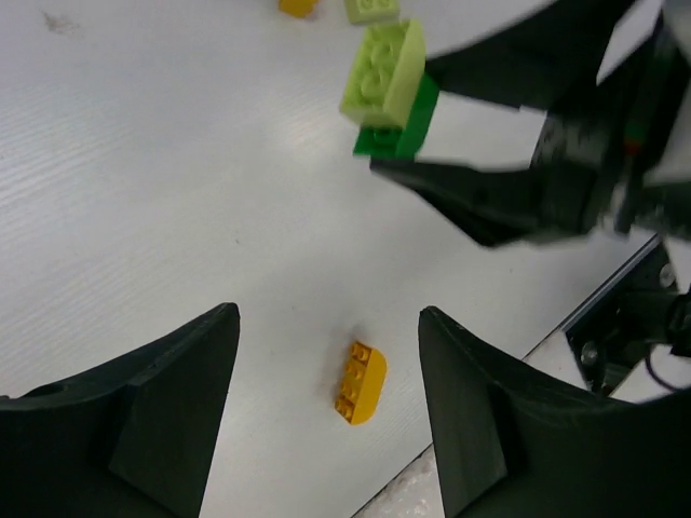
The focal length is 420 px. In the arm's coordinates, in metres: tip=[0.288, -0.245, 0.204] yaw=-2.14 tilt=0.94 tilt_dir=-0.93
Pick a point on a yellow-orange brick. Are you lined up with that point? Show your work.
Yellow-orange brick: pixel (360, 381)
Going straight down, the gripper lands at: (229, 282)
Error right in the picture ≈ 0.099 m
Error up in the picture ≈ -0.081 m
Picture right, in the arm's axes = (cos(yaw), sin(yaw)) = (cos(-2.14), sin(-2.14)) = (-0.539, -0.842)
Picture up, in the arm's axes = (-sin(yaw), cos(yaw)) = (0.842, -0.539)
Move = error right × picture right + error up × picture up = 0.099 × (-0.539, -0.842) + (-0.081) × (0.842, -0.539) = (-0.122, -0.040) m
Goal = tip + move = (0.288, -0.245) + (-0.122, -0.040) = (0.166, -0.285) m
Length of the move = √((-0.122)² + (-0.040)²) = 0.128 m
Lined up (within 0.02 m)? 0.128 ≥ 0.02, so no
